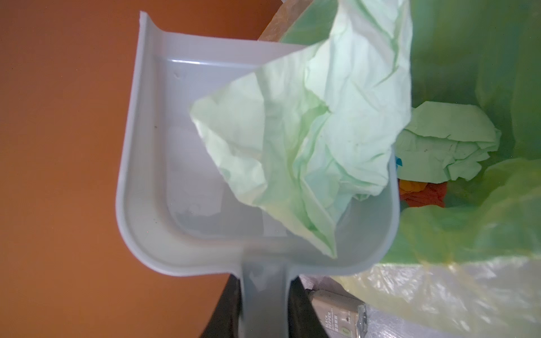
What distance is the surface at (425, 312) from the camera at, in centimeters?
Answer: 10.2 cm
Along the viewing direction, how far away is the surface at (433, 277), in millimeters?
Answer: 95 mm
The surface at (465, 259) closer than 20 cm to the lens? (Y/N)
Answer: Y
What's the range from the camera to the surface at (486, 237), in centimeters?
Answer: 8.9 cm
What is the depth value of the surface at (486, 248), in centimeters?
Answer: 8.7 cm
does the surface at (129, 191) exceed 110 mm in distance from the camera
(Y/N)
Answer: N
